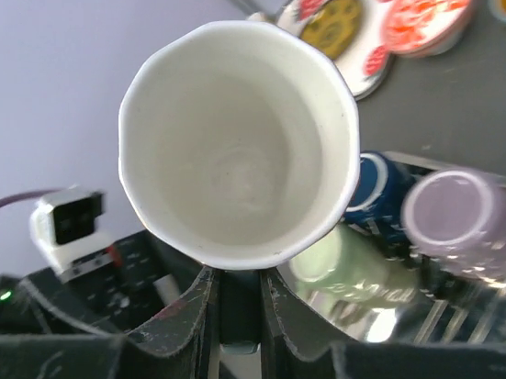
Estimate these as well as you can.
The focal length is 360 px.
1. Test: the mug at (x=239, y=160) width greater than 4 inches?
no
